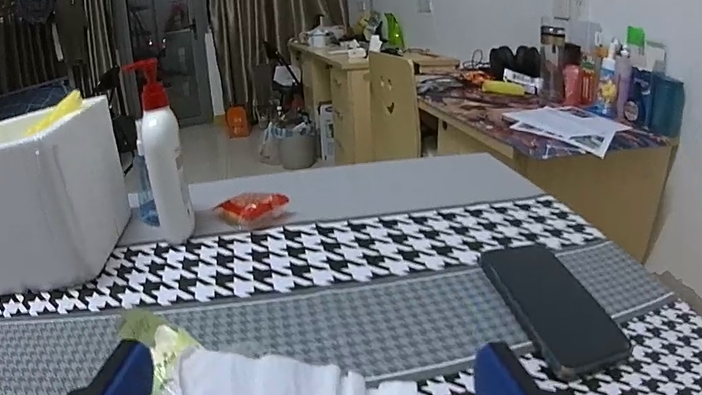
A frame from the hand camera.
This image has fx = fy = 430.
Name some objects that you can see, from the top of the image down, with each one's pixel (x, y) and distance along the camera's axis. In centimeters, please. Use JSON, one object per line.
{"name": "yellow chair", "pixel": [395, 120], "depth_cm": 123.7}
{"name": "white pump bottle", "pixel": [159, 129], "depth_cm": 40.5}
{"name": "clear blue bottle", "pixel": [147, 210], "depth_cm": 50.5}
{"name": "red snack packet", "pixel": [246, 210], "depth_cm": 47.7}
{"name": "black smartphone", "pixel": [575, 337], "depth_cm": 27.1}

